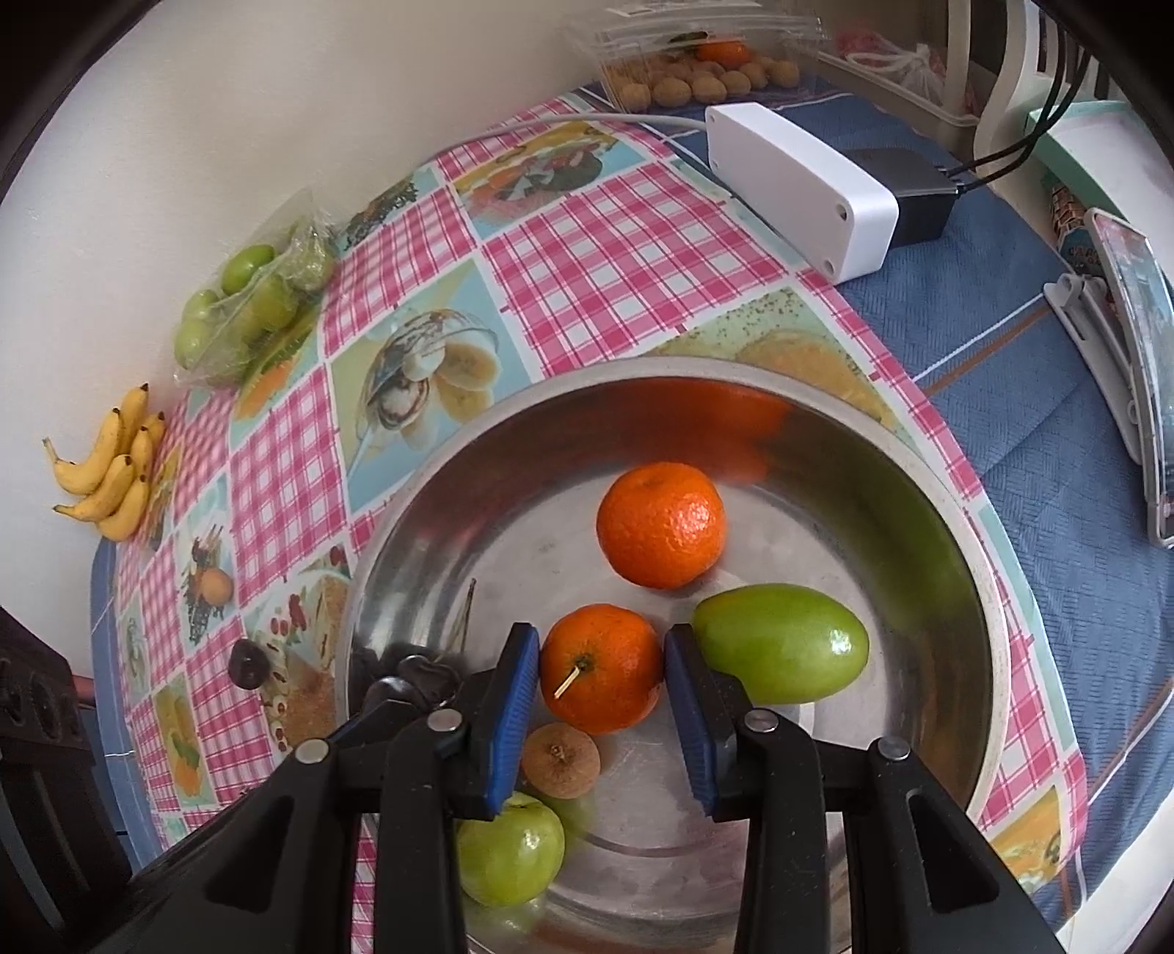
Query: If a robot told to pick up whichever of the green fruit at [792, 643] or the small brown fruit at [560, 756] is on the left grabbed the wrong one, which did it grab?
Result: the green fruit
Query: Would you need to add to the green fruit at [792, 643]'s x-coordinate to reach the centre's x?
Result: no
